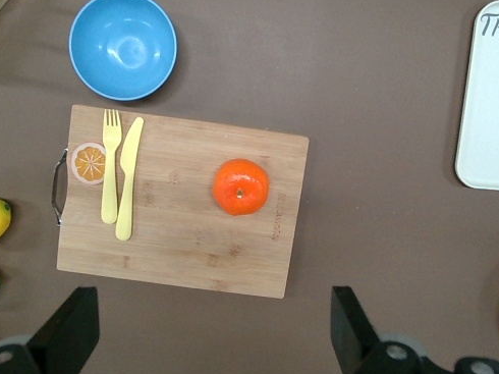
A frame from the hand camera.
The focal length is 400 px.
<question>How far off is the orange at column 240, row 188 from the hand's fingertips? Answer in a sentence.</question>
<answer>The orange at column 240, row 188 lies roughly 334 mm from the fingertips.</answer>
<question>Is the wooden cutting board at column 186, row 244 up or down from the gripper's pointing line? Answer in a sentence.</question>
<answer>For pointing at the wooden cutting board at column 186, row 244, the required vertical shift in gripper coordinates is down.</answer>
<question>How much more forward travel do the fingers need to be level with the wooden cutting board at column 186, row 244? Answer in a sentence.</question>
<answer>The along-axis distance from the fingertips to the wooden cutting board at column 186, row 244 works out to 389 mm.</answer>
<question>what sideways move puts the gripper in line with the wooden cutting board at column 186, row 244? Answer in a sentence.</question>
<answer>To be in line with the wooden cutting board at column 186, row 244, the fingertips should slide 67 mm left.</answer>
